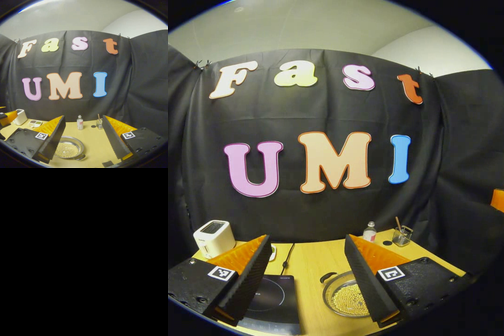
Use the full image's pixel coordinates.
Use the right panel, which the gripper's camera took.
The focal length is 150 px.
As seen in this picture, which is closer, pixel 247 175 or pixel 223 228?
pixel 223 228

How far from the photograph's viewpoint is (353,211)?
74.8 cm

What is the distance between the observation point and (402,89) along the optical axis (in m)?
0.79

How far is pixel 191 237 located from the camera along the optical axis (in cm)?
46.3

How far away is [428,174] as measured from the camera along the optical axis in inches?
31.98

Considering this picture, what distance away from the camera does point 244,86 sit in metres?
0.62

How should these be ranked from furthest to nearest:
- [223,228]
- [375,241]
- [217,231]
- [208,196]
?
[375,241], [208,196], [223,228], [217,231]

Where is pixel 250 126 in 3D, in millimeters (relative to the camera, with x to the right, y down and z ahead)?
(-417, -246, 628)

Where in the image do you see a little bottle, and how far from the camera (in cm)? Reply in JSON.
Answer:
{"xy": [368, 231], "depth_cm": 60.9}

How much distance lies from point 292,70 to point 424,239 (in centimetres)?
157.8

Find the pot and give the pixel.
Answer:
(343, 297)

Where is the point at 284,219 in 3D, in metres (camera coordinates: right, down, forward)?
(-0.243, 0.291, 0.663)

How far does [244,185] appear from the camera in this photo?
61.8cm

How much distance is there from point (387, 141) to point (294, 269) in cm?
82.2

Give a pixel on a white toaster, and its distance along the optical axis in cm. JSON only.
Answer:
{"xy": [214, 238], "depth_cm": 38.1}

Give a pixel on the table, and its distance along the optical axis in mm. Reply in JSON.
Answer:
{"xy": [308, 261], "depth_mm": 531}

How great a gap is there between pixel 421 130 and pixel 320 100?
641 mm

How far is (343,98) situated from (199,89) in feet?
3.11

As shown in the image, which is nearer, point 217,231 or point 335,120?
point 217,231

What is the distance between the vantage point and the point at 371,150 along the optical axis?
29.49 inches

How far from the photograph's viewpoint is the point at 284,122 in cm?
66.1
